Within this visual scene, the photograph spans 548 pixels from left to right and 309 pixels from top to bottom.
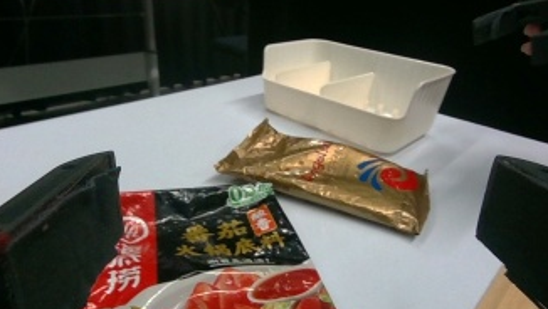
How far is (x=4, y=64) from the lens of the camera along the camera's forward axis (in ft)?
5.393

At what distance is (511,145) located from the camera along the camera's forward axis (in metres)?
0.499

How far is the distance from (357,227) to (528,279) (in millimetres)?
243

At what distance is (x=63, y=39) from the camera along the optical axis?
175.9 centimetres

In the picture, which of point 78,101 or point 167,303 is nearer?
point 167,303

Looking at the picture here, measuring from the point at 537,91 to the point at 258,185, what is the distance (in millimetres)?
563

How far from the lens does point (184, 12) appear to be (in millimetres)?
2382

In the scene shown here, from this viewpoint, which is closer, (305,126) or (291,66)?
(305,126)

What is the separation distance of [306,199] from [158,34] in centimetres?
230.5

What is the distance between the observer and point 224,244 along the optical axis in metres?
0.260

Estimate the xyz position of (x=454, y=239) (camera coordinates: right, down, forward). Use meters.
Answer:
(0.154, 0.072, 0.313)

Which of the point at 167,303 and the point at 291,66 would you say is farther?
the point at 291,66

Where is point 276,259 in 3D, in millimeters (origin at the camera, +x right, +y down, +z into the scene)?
(2, 69, 241)

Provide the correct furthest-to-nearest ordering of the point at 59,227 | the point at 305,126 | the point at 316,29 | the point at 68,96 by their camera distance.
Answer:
the point at 68,96, the point at 316,29, the point at 305,126, the point at 59,227

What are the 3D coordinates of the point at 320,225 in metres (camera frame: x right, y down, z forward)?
(0.040, 0.062, 0.317)

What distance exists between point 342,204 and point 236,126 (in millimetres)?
218

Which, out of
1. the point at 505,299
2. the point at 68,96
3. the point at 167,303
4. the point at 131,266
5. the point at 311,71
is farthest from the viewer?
the point at 68,96

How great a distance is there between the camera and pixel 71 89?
1690mm

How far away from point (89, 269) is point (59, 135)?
0.426m

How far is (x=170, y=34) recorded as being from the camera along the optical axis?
2.391m

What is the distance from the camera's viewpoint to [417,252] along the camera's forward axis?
295 mm

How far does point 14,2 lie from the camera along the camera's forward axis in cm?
157.5

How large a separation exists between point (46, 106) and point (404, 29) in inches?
74.92
